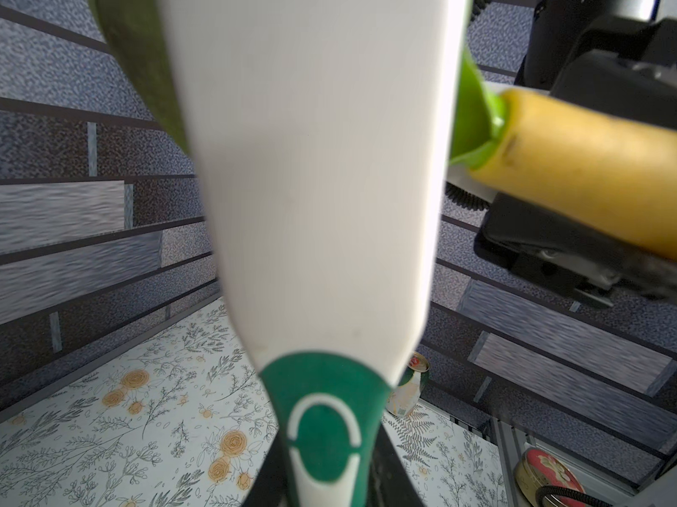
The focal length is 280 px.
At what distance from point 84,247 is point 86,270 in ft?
0.13

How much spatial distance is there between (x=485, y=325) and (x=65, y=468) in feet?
2.36

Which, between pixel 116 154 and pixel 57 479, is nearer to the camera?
pixel 57 479

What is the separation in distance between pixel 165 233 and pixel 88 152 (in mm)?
200

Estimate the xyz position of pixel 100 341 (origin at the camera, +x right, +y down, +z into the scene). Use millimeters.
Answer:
(-435, 150, 503)

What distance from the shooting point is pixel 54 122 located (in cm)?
34.4

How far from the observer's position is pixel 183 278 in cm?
65.4

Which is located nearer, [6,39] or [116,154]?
[6,39]

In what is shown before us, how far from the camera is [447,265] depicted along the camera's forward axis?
0.61 metres

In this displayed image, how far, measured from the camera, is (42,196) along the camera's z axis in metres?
0.36

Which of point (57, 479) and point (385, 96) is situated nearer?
point (385, 96)

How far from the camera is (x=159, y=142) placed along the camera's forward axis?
0.48 m

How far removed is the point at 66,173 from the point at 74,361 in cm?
30.4

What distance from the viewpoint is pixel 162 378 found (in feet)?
1.60

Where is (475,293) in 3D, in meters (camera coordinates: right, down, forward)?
(0.283, 0.078, 0.608)

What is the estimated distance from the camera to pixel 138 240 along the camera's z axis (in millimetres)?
511

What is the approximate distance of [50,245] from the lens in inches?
15.17

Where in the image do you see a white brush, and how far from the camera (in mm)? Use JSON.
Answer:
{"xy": [311, 176], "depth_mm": 45}
